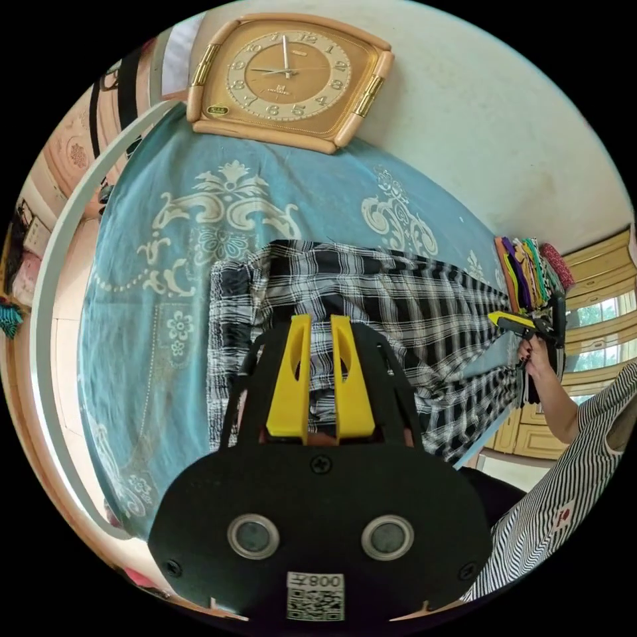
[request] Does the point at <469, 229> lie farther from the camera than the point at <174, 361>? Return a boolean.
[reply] true
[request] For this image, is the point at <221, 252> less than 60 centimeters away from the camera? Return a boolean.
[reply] true
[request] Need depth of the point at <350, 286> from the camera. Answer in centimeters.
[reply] 30.8 centimeters
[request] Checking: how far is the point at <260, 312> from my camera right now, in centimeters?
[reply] 23.8 centimeters
